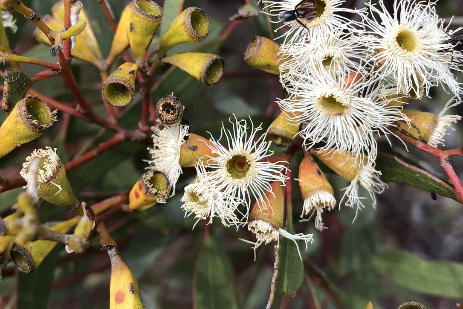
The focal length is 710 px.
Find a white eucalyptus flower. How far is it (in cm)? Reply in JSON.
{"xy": [413, 46], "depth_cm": 15.0}
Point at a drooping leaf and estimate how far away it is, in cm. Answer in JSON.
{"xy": [33, 301], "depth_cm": 18.6}
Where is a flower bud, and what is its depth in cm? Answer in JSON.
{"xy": [122, 292], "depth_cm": 13.7}
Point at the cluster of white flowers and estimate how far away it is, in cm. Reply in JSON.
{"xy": [357, 63], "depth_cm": 15.3}
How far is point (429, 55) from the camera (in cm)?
15.0
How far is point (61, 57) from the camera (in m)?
0.14
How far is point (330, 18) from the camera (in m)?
0.15
